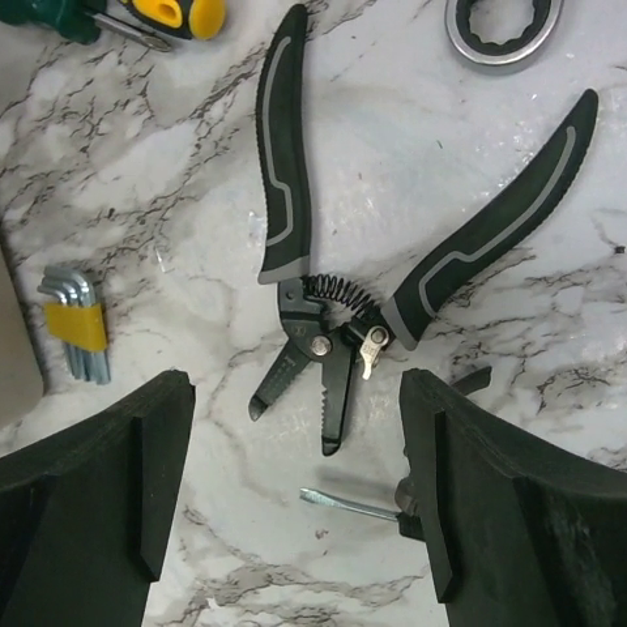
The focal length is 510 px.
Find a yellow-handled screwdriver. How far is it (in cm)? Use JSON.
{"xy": [207, 25], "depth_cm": 19.0}
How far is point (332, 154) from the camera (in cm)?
20.0
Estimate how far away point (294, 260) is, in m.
0.203
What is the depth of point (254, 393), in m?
0.234
